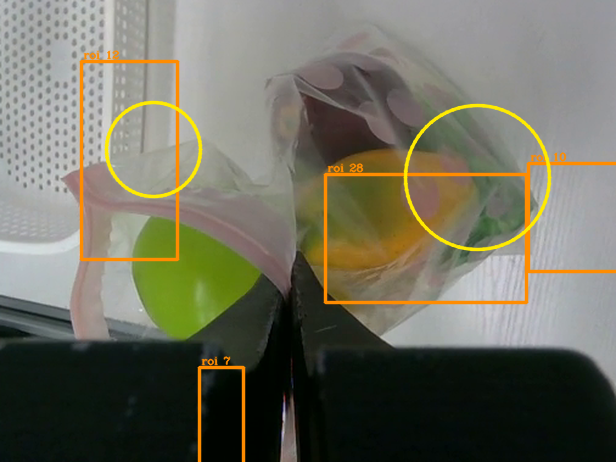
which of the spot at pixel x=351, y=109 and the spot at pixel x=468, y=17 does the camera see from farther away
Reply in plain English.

The farther one is the spot at pixel x=468, y=17.

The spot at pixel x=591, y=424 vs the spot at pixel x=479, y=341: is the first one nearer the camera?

Yep

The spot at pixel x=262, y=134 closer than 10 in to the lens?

Nope

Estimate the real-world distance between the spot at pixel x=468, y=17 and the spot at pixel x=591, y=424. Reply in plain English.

About 16.3 in.

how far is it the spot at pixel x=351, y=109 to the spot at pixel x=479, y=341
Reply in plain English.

roughly 10.3 in

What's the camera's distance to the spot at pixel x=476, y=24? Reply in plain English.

Around 15.2 in.

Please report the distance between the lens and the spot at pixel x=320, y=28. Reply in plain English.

I'd say 16.3 in.

